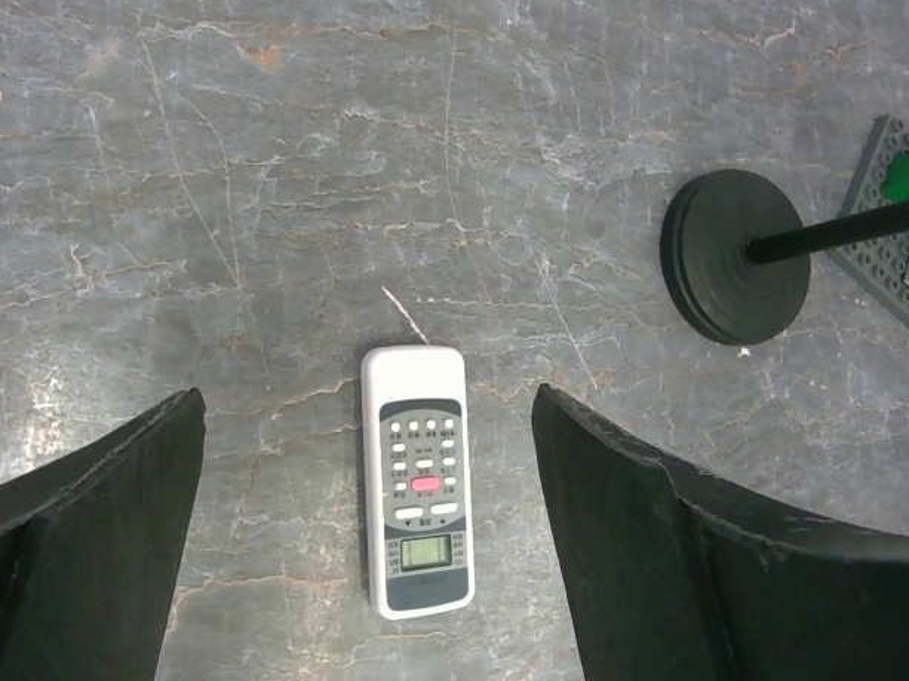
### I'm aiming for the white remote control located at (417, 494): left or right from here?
Confirmed: right.

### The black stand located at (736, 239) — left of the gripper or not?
no

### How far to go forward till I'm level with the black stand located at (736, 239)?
Something like 21.5 centimeters.

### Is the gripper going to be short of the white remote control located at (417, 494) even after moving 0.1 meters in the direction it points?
no

